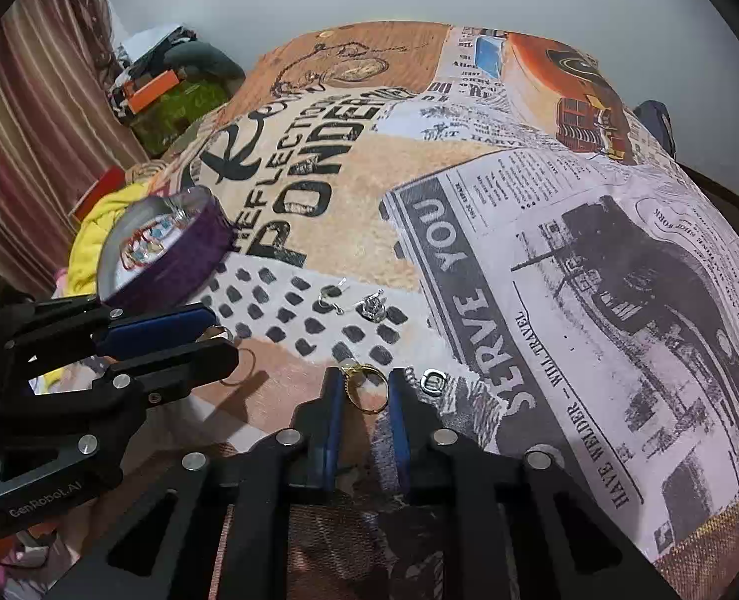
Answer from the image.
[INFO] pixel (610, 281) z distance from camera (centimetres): 12
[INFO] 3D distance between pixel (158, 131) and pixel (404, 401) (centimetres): 186
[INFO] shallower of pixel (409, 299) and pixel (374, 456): pixel (374, 456)
